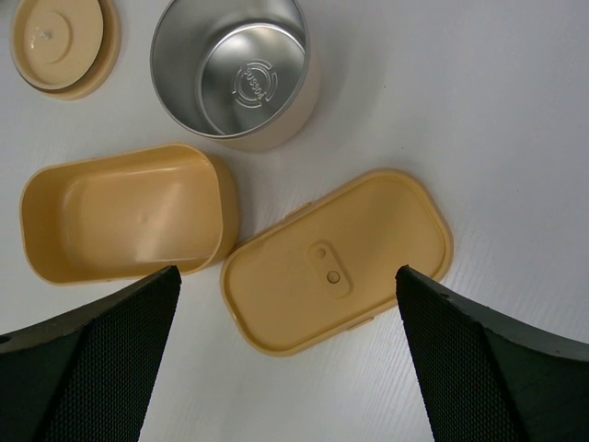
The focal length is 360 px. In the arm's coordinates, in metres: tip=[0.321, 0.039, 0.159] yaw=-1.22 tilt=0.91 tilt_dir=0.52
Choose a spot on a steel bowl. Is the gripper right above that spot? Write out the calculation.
Steel bowl: pixel (236, 74)
Going straight down, the gripper lands at: (325, 253)
Error right in the picture: about -0.075 m
Error up in the picture: about 0.148 m
Picture right, in the arm's axes = (cos(yaw), sin(yaw)) = (cos(-1.22), sin(-1.22)) = (0.344, -0.939)
Picture up, in the arm's axes = (-sin(yaw), cos(yaw)) = (0.939, 0.344)
Move = error right * picture right + error up * picture up = -0.075 * (0.344, -0.939) + 0.148 * (0.939, 0.344) = (0.113, 0.121) m
New position = tip + move = (0.321, 0.039) + (0.113, 0.121) = (0.434, 0.160) m
Length of the move = sqrt(0.113^2 + 0.121^2) = 0.166 m
Lined up (within 0.02 m)? 0.166 >= 0.02, so no
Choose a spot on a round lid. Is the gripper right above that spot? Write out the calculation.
Round lid: pixel (56, 34)
Going straight down, the gripper lands at: (325, 253)
Error right in the picture: about -0.254 m
Error up in the picture: about 0.200 m
Picture right, in the arm's axes = (cos(yaw), sin(yaw)) = (cos(-1.22), sin(-1.22)) = (0.344, -0.939)
Picture up, in the arm's axes = (-sin(yaw), cos(yaw)) = (0.939, 0.344)
Move = error right * picture right + error up * picture up = -0.254 * (0.344, -0.939) + 0.200 * (0.939, 0.344) = (0.100, 0.307) m
New position = tip + move = (0.321, 0.039) + (0.100, 0.307) = (0.421, 0.346) m
Length of the move = sqrt(0.100^2 + 0.307^2) = 0.323 m
Lined up (within 0.02 m)? 0.323 >= 0.02, so no
